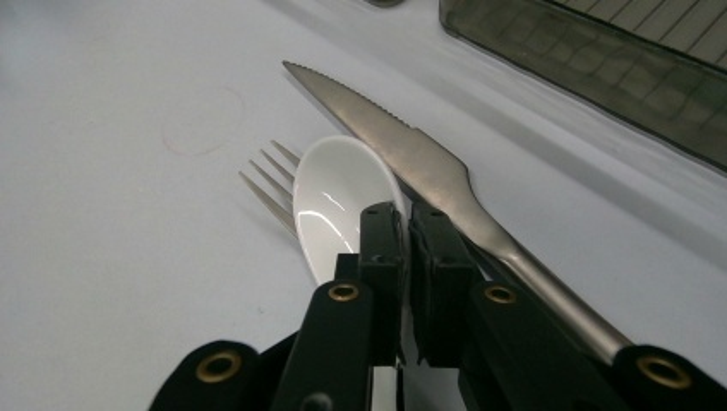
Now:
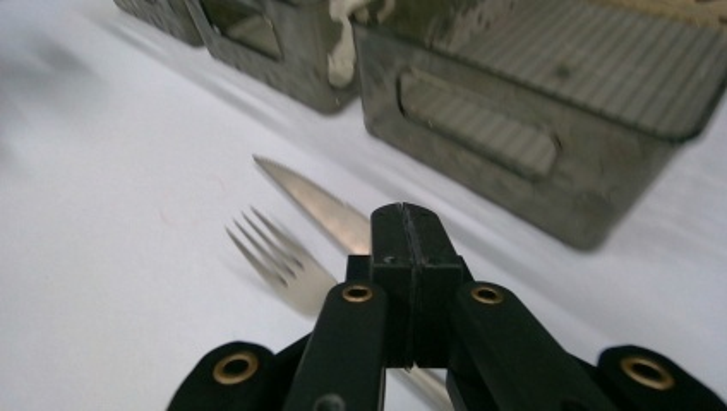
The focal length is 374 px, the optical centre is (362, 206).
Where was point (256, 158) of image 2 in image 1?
[287, 66]
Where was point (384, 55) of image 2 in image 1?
out of view
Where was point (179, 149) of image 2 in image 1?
[187, 54]
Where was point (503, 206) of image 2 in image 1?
[659, 136]
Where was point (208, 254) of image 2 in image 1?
[223, 193]
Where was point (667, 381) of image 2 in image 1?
on the gripper
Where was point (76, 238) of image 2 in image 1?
[61, 167]
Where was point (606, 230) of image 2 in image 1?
out of view
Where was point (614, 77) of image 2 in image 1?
out of view
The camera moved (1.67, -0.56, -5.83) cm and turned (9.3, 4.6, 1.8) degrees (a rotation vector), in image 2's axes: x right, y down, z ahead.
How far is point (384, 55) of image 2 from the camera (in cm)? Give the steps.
In image 1: out of view, so can't triangulate
Estimated depth ≈ 18.2 cm
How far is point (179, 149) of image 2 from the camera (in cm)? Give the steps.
In image 1: (187, 54)
Lens distortion: small
Without the rotation = (187, 54) rotated by (-9.3, -4.6, -1.8) degrees = (155, 122)
Parallax in y = 122 − 149 = -27 px
Pixels from centre = 122 − 206 = -84 px
Depth = (focal length × move down − pixels from centre × move ahead) / parallax = (374 × (-0.56) − (-84) × (-5.83)) / (-27) = (-209.44 − 489.72) / (-27) = -699.16 / (-27) = 25.9 cm
